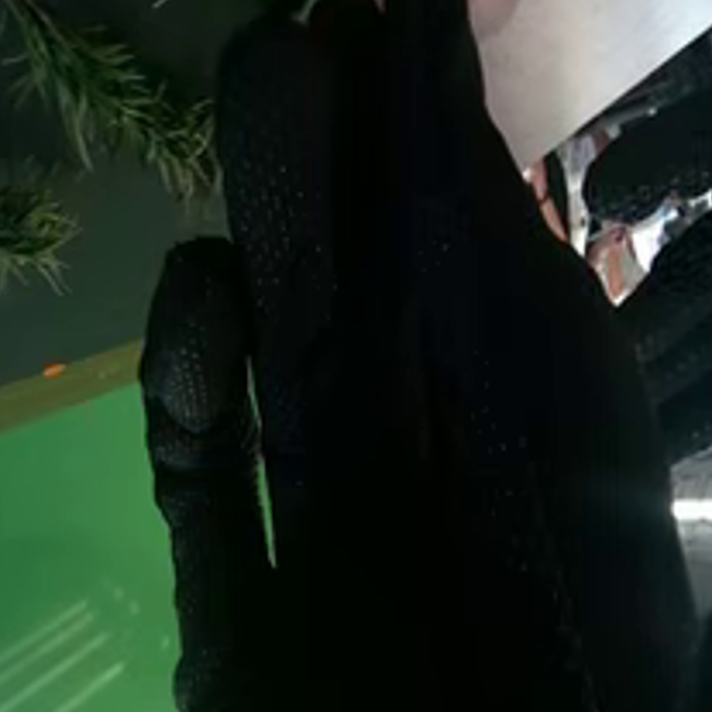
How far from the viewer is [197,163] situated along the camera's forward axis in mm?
138

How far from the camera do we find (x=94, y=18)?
0.098 meters

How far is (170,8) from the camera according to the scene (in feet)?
0.338

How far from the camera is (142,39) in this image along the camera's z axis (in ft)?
0.350

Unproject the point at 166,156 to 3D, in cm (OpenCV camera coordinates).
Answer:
(-6.2, -3.7, 12.8)

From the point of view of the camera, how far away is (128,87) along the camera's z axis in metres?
0.112

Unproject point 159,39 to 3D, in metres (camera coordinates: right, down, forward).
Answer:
(-0.055, -0.050, 0.108)

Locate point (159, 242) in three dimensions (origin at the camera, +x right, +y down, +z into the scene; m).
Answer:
(-0.104, -0.034, 0.208)

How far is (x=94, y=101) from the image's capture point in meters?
0.108

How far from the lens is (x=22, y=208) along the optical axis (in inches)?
4.81

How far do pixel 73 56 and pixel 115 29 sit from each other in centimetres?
1.1

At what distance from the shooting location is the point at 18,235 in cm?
11.9

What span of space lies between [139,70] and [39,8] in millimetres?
24

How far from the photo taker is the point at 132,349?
1.046ft
